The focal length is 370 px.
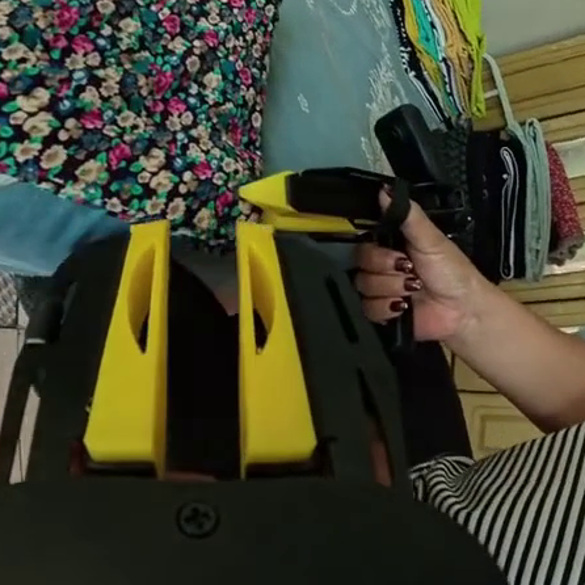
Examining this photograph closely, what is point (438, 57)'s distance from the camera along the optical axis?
45.20 inches

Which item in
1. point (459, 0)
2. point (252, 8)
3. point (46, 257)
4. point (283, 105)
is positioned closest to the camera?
point (46, 257)

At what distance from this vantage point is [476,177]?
1281mm

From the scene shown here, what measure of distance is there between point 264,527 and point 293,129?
1.967ft

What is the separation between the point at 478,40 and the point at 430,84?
266 millimetres

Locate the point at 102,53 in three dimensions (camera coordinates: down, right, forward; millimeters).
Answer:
(-216, -162, 255)

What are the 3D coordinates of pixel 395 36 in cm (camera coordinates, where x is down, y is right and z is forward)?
(-95.0, 45.3, 120.1)

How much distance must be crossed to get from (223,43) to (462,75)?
1237 millimetres

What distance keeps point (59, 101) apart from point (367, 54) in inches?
37.52

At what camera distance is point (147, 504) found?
0.050 meters

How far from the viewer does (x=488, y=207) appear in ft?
4.178

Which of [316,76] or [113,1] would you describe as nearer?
[113,1]

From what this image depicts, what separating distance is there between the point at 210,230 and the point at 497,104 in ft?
6.772

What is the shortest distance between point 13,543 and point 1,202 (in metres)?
0.285

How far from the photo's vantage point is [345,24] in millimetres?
821

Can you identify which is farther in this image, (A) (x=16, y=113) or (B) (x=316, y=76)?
(B) (x=316, y=76)

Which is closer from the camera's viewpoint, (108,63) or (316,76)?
(108,63)

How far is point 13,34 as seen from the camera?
183 millimetres

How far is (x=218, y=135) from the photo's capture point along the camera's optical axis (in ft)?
1.171

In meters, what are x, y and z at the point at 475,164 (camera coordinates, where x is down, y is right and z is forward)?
(-0.446, 0.709, 1.277)

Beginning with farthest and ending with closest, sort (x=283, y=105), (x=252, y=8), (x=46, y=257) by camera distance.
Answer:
(x=283, y=105) > (x=252, y=8) > (x=46, y=257)

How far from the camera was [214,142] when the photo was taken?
0.347 metres

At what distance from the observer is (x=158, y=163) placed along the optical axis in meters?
0.293
